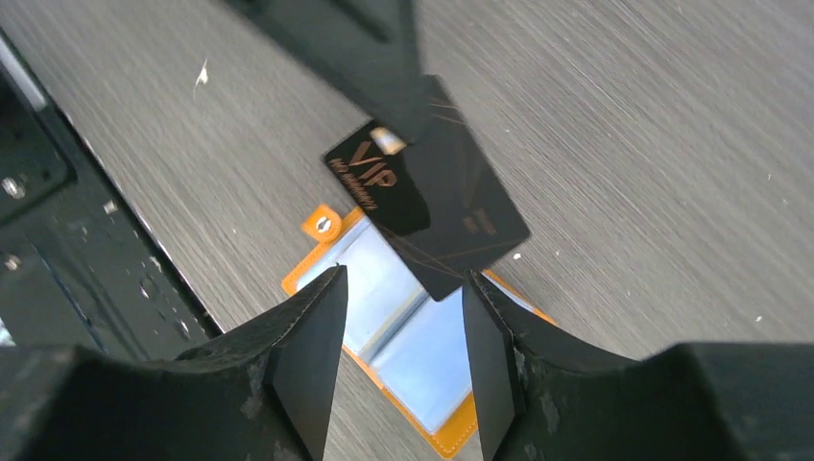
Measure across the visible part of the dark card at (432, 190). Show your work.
True span ≈ 5.2 cm
Endpoints: (380, 231), (482, 153)
Apparent span = √((482 - 380)² + (231 - 153)²) = 128 px
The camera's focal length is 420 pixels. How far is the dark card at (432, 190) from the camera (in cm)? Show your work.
Distance = focal length · true span / apparent span = 420 · 5.2 / 128 = 17.1 cm
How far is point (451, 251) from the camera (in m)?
0.181
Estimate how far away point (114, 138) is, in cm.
31.1
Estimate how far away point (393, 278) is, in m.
0.277
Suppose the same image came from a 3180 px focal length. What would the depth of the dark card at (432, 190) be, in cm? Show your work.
Distance = focal length · true span / apparent span = 3180 · 5.2 / 128 = 129.2 cm
